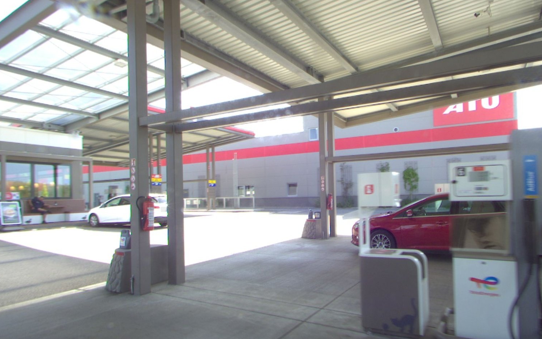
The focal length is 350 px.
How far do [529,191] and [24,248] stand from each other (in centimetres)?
1204

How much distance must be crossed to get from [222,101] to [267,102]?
633mm

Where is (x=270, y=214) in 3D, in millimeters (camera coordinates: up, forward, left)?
(-3037, 24609, -21)

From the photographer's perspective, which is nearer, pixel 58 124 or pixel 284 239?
pixel 284 239

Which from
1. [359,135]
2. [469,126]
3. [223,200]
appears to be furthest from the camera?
[223,200]

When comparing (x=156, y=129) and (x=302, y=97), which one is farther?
(x=156, y=129)

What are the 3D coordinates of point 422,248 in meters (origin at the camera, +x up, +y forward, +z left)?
(-1.65, 7.48, -3.31)

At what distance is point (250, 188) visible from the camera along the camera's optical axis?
42.0m

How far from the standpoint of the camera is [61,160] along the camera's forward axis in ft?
61.9

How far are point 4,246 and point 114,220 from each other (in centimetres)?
549

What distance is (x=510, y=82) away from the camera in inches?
138

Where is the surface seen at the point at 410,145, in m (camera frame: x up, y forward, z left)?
(1.90, 28.84, -11.64)

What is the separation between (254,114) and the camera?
5196 mm

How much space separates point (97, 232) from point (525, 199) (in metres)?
14.6

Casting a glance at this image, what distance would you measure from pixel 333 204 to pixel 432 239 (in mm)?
4655

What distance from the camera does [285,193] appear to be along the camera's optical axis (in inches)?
1379

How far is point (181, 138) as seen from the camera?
615 centimetres

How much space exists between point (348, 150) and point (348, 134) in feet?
4.56

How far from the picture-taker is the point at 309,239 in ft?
36.8

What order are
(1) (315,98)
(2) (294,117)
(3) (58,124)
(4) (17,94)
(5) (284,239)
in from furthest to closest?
(3) (58,124)
(4) (17,94)
(5) (284,239)
(2) (294,117)
(1) (315,98)

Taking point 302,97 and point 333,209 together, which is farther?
point 333,209

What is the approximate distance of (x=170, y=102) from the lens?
6099mm

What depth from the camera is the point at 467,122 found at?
87.5 feet
